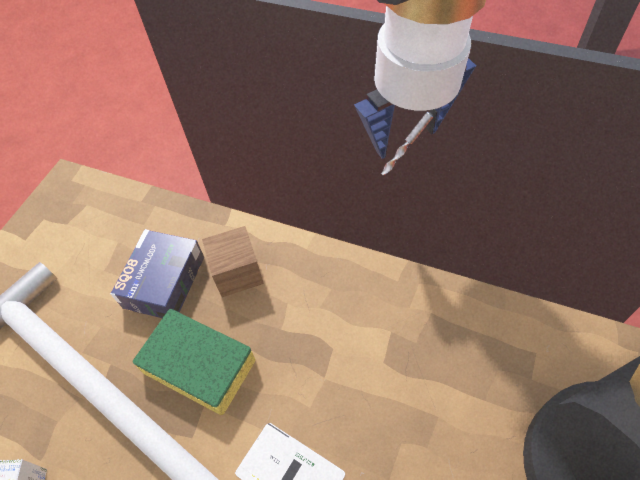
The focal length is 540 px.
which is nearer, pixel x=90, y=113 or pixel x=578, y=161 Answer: pixel x=578, y=161
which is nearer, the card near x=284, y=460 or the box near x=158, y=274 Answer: the card
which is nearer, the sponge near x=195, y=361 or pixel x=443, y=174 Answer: the sponge near x=195, y=361
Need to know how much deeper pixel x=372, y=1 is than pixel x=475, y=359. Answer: 135.9 cm
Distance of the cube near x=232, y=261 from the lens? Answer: 55.4 cm
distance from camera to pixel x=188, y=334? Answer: 52.9 cm
